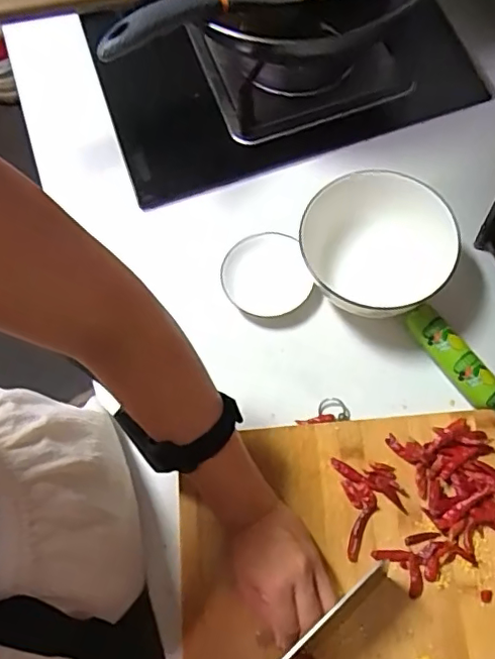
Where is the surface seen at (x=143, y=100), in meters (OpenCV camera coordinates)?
(-0.125, -0.280, 0.727)

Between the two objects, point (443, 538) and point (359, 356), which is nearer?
point (443, 538)

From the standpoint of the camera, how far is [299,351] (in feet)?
1.94

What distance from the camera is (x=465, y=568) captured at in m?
0.47

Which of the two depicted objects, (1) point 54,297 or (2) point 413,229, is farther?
(2) point 413,229

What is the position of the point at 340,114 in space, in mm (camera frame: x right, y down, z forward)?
(115, -259, 695)

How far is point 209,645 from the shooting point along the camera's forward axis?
18.81 inches

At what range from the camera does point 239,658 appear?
470 millimetres

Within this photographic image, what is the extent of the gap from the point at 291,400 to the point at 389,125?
1.177 ft

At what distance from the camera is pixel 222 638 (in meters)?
0.48

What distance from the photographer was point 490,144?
64.4 centimetres

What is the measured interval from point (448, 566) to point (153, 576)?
0.876 ft

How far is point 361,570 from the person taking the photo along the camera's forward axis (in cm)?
47.7

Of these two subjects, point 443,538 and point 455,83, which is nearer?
point 443,538

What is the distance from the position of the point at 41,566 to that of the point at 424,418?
348mm

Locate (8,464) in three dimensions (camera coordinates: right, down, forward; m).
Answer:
(-0.163, 0.094, 0.395)

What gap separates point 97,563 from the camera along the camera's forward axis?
16.48 inches

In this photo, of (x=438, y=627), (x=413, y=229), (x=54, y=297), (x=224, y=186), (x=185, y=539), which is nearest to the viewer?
(x=54, y=297)

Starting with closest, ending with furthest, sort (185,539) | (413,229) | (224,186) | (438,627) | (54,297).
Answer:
(54,297), (438,627), (185,539), (413,229), (224,186)

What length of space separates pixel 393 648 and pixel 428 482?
0.14 metres

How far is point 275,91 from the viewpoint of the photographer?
27.56 inches

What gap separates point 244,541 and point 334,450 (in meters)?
0.12

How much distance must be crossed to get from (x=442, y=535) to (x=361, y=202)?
33.3 cm
